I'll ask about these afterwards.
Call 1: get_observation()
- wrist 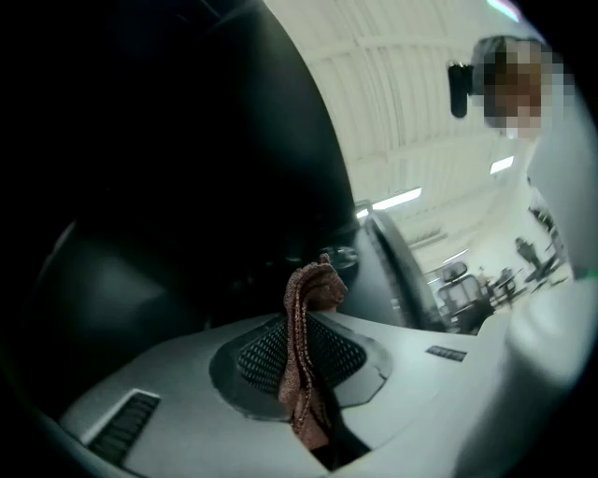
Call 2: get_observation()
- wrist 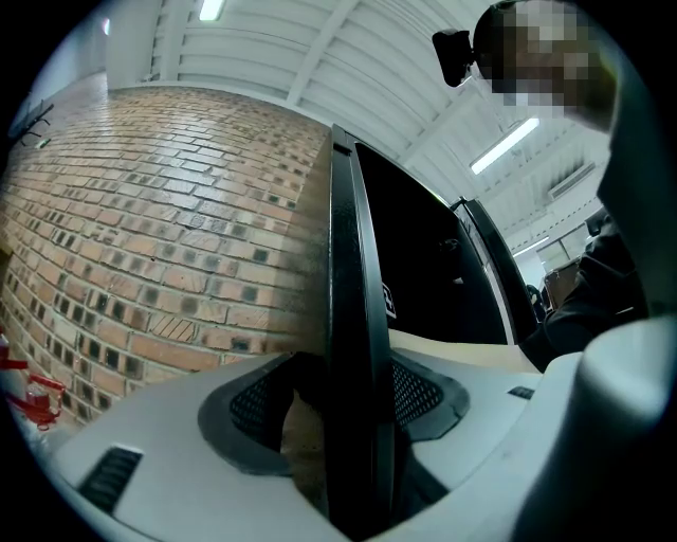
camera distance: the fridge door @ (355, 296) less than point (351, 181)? yes
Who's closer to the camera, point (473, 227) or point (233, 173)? point (473, 227)
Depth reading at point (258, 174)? 0.55 m
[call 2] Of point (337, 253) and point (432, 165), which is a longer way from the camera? point (432, 165)
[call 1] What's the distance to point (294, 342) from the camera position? 0.09 m
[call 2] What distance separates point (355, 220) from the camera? 0.11 m
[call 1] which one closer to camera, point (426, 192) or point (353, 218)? point (353, 218)
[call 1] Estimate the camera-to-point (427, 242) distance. 2.89 m
